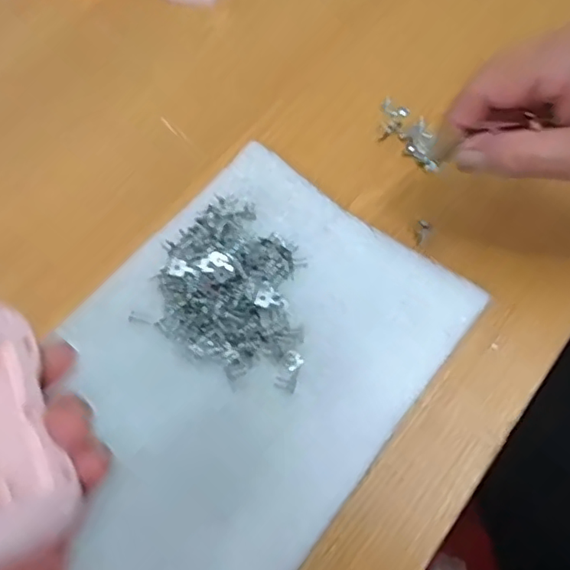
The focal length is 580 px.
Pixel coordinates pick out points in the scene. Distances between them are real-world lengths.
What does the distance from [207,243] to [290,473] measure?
13.9cm

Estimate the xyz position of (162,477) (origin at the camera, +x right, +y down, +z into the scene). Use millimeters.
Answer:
(-64, 101, 311)

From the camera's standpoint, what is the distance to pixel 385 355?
1.072ft

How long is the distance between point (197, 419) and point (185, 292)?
71 mm

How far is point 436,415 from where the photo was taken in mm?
319

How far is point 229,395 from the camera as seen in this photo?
32.2cm

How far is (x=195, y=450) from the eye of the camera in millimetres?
316

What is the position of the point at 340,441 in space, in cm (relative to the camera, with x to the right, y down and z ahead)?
(3.0, 8.4, 31.5)

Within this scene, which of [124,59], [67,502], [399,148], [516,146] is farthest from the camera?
[124,59]

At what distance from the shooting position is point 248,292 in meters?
0.332

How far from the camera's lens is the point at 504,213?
1.199 ft

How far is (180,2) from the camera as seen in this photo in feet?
1.542

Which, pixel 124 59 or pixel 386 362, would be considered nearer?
pixel 386 362

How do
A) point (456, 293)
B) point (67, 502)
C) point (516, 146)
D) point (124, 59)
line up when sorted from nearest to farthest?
1. point (67, 502)
2. point (516, 146)
3. point (456, 293)
4. point (124, 59)

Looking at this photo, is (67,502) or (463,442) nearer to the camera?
(67,502)

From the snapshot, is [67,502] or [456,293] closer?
[67,502]

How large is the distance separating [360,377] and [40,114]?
1.041 ft

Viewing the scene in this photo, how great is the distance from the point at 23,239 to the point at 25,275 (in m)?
0.031

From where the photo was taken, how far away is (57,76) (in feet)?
1.493

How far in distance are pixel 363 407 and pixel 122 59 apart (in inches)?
13.11

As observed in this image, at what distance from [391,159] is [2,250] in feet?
0.860

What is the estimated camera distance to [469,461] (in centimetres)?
30.9

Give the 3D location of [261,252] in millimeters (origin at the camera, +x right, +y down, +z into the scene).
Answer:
(-14, -20, 346)
